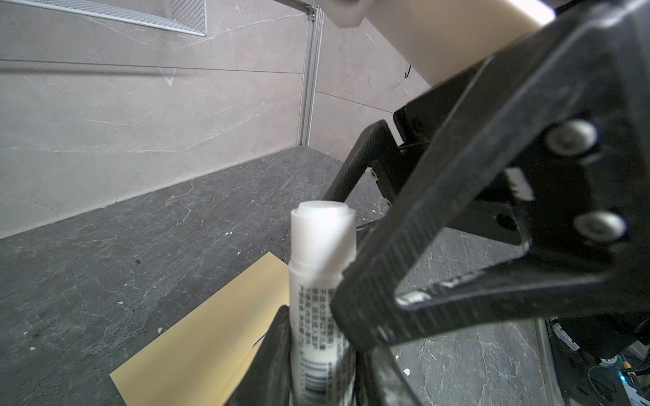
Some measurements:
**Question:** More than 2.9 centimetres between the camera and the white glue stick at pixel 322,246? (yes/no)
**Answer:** yes

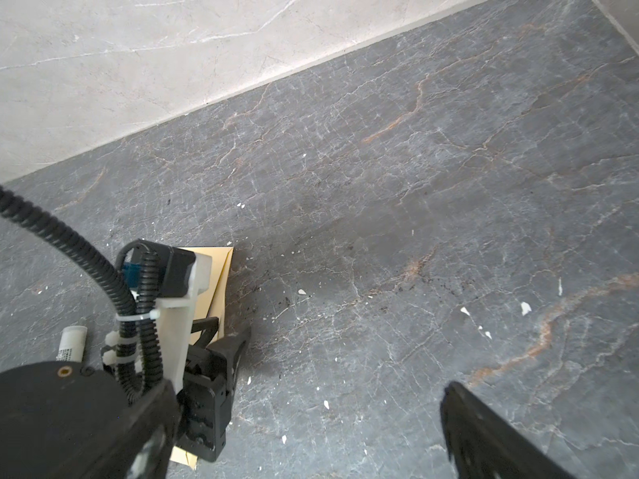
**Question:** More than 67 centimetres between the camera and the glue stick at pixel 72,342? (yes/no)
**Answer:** no

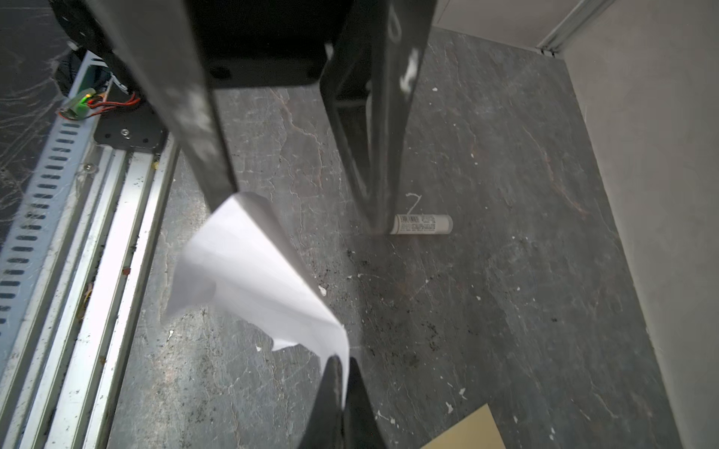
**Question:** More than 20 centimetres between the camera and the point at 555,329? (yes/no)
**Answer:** yes

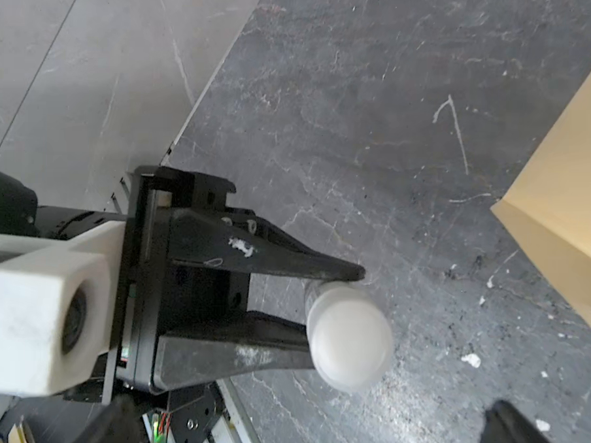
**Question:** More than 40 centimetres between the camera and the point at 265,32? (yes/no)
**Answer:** yes

